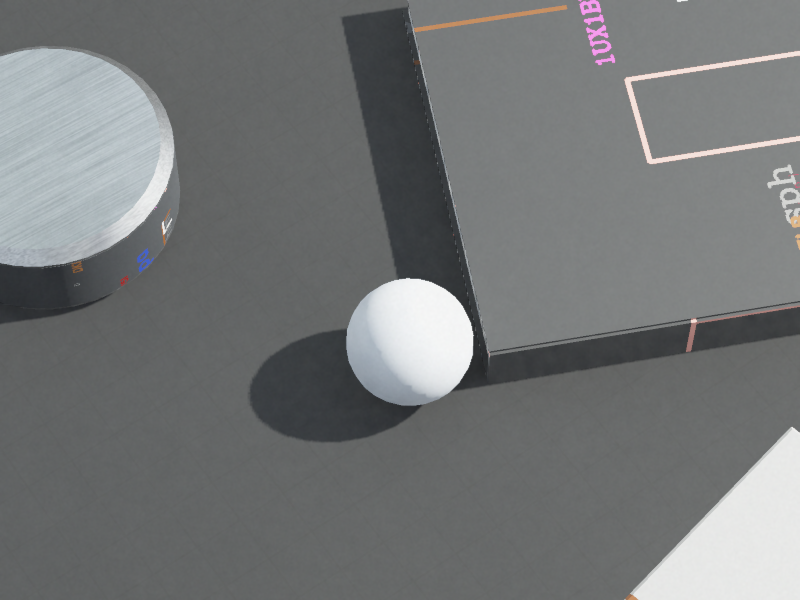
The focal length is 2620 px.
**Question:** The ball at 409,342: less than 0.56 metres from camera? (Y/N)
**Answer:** N

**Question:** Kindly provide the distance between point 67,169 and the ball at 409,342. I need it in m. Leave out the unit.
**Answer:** 0.127

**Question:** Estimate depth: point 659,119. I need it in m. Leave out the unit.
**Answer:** 0.863

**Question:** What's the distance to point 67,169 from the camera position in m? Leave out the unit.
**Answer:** 0.835

